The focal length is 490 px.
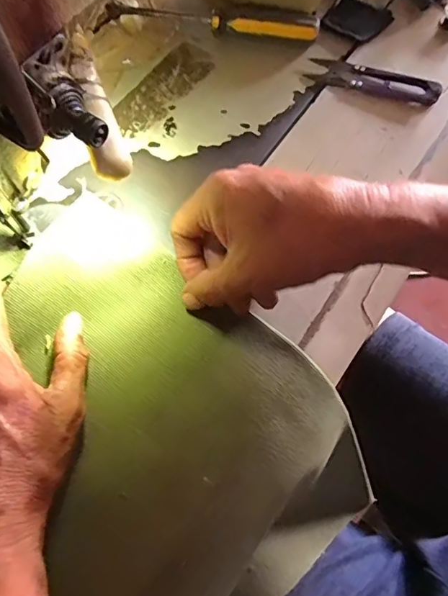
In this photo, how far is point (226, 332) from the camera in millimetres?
301

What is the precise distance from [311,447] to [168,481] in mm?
92

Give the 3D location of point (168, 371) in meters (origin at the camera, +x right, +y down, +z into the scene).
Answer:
(-0.034, 0.044, 0.294)

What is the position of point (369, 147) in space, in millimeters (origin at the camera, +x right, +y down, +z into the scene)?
(106, -110, 354)

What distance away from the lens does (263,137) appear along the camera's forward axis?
1.184 ft

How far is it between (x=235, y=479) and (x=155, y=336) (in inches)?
3.81

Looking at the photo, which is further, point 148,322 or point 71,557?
point 148,322

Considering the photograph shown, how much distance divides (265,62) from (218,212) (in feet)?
0.634

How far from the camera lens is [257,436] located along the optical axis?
285 mm

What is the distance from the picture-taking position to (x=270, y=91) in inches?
14.79

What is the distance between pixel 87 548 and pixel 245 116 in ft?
1.001

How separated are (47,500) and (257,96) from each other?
31.2 cm

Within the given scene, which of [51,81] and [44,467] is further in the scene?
[44,467]

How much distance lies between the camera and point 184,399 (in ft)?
0.945

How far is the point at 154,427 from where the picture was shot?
0.282m

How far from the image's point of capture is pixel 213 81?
38.0cm

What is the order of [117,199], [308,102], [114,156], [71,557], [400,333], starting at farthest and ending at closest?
[400,333]
[308,102]
[117,199]
[71,557]
[114,156]

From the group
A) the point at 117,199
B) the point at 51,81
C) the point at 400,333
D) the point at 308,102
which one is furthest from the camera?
the point at 400,333

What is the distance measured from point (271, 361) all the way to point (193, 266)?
0.247ft

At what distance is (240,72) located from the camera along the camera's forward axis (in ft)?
1.258

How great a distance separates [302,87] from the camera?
37.7 cm

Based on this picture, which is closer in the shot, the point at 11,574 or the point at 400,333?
the point at 11,574

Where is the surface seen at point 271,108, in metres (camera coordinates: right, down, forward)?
(0.036, -0.146, 0.370)
